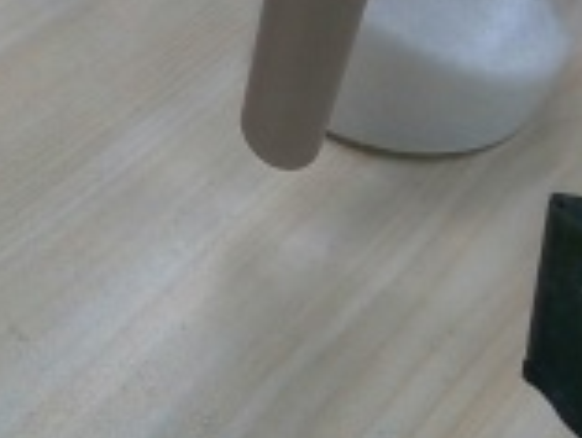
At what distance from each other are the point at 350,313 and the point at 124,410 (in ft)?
0.167

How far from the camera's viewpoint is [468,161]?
0.204m

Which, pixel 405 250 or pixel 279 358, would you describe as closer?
pixel 279 358

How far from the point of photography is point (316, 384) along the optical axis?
0.525ft

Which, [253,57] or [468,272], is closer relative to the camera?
[253,57]

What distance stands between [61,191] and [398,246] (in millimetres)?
76

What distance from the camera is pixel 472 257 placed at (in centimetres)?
18.6

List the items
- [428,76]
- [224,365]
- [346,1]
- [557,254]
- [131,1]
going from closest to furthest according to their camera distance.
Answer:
1. [557,254]
2. [346,1]
3. [224,365]
4. [428,76]
5. [131,1]

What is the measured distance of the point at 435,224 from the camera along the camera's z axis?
190mm

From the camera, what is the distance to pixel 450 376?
167 mm

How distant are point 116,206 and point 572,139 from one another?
116mm

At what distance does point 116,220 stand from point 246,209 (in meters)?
0.029

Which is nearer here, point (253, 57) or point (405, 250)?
point (253, 57)

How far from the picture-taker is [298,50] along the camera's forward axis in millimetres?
141

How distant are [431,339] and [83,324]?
0.232 ft

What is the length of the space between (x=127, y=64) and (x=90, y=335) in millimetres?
80

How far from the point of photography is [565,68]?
0.757 ft

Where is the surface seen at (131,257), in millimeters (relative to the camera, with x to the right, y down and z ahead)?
(-34, 8, 170)

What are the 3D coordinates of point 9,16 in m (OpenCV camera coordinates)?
(-0.077, -0.055, 0.210)

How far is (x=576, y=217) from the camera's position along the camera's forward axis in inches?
3.73

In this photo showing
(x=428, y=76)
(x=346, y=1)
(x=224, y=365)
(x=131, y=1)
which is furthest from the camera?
(x=131, y=1)

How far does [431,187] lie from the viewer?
7.74 inches

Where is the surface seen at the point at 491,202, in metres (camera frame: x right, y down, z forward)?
(0.046, -0.004, 0.197)
